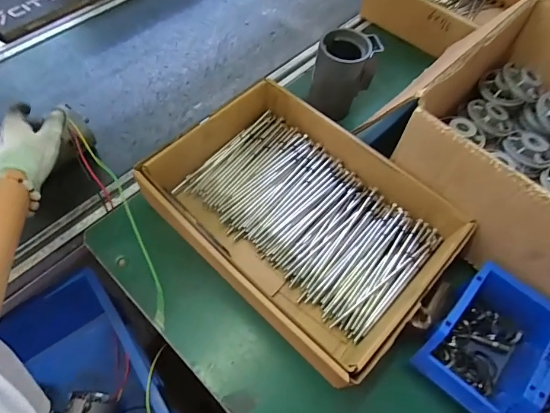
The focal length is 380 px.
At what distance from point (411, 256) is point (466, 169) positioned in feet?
0.430

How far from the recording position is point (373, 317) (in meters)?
0.483

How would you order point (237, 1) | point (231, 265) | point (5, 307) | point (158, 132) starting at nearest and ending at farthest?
point (231, 265), point (5, 307), point (158, 132), point (237, 1)

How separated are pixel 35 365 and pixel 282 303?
1.709ft

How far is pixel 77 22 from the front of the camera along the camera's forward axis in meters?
0.799

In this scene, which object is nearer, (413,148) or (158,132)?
(413,148)

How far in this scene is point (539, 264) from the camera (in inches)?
17.59

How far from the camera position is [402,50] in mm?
757

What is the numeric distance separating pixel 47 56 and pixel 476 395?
0.902 m

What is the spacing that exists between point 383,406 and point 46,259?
1.624 ft

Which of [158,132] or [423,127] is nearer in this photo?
[423,127]

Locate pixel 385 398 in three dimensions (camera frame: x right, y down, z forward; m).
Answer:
(0.133, 0.231, 0.463)

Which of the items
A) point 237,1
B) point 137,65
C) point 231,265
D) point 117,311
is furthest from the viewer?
point 237,1

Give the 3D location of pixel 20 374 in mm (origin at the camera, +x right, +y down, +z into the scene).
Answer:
(-212, 140, 303)

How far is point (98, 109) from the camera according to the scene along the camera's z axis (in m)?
0.670

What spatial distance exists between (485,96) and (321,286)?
1.462 ft

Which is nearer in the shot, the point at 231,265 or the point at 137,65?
the point at 231,265

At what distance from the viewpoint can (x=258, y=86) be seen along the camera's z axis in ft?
1.915

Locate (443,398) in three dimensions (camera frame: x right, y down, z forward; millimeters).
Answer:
(204, 233, 470)

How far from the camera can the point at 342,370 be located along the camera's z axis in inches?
15.43

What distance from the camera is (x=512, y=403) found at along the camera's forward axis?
41.4 centimetres

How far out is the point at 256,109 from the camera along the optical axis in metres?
0.610

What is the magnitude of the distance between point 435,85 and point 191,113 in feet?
1.337
